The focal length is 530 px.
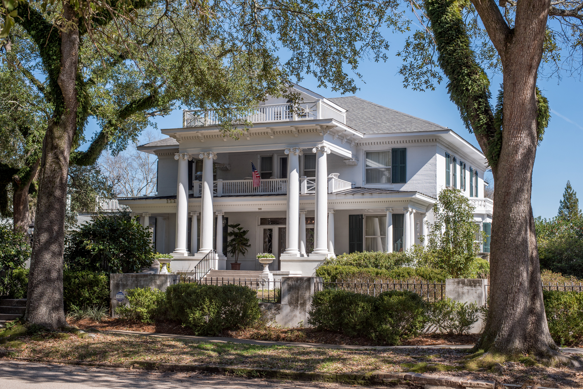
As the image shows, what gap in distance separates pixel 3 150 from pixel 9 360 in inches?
640

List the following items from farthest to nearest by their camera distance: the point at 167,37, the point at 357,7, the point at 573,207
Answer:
1. the point at 573,207
2. the point at 167,37
3. the point at 357,7

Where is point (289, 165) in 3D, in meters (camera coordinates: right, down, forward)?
(-0.11, -1.28, 23.61)

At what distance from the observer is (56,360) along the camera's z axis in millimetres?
9195

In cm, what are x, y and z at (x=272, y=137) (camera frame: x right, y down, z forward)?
(-87, -259, 2417)

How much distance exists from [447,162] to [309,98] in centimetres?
750

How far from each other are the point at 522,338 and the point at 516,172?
8.41 ft

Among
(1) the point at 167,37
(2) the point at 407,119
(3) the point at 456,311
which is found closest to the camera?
(3) the point at 456,311

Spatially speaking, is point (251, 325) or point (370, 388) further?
point (251, 325)

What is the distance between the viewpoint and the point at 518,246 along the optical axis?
27.4ft

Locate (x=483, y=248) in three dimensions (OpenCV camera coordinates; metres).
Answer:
(9.99, 2.83, 27.88)

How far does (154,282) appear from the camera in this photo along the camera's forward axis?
45.1 ft

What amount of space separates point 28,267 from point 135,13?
11669 mm

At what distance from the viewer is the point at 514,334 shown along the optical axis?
8.16m

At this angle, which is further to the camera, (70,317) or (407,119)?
(407,119)

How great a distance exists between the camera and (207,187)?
81.6 feet

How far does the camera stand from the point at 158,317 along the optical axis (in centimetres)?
1300

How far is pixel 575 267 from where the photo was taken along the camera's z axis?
20.9m

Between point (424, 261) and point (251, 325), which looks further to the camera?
point (424, 261)

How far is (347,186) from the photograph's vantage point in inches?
1001

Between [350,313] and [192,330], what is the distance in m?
3.67

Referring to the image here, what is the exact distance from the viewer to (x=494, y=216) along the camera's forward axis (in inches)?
341

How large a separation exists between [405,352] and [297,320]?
3599 millimetres
